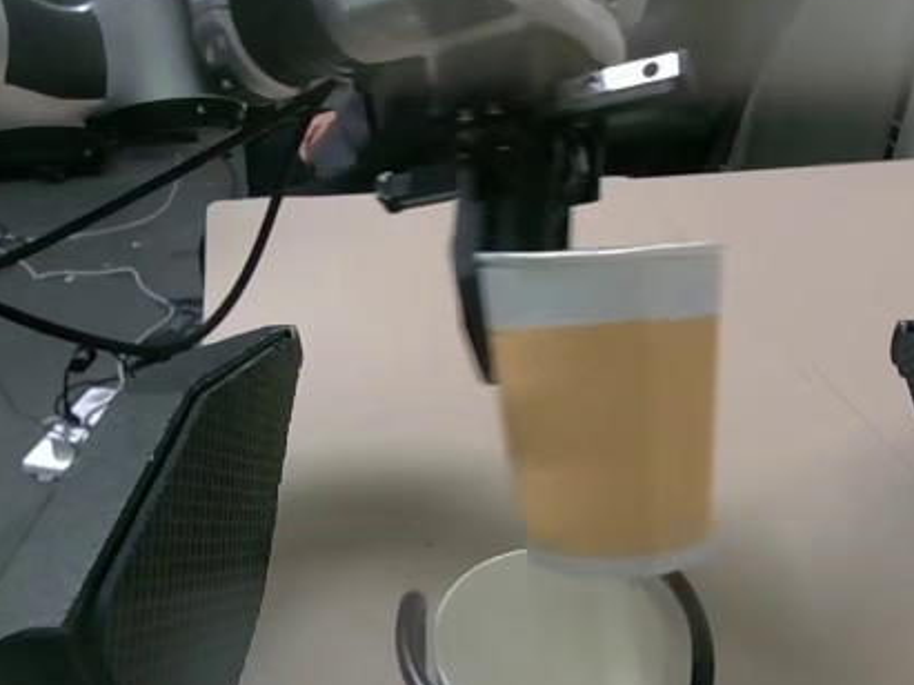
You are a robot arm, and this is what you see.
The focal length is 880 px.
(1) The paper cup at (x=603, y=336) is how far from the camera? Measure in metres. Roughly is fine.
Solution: about 0.24 metres
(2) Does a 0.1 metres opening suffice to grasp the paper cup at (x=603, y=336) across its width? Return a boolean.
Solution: true
